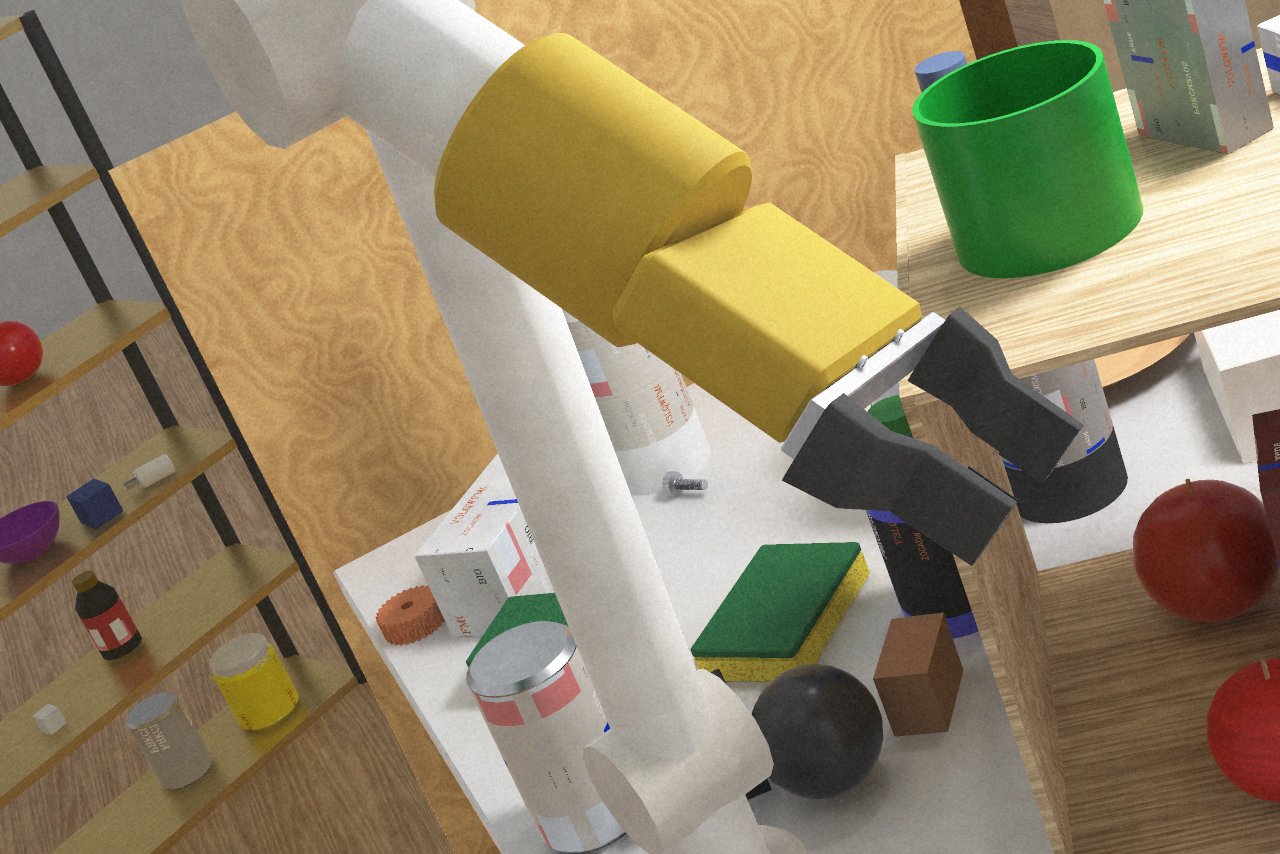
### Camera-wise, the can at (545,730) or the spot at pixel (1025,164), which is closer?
The spot at pixel (1025,164) is nearer the lens.

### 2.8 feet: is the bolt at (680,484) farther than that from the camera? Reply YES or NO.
YES

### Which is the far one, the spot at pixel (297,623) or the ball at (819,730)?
The spot at pixel (297,623) is farther.

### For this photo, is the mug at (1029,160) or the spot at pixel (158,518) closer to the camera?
the mug at (1029,160)

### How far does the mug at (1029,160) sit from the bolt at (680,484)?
The distance is about 2 feet.

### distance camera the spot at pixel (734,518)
Maybe 5 feet.

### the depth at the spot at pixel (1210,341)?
The spot at pixel (1210,341) sits about 4 feet away.

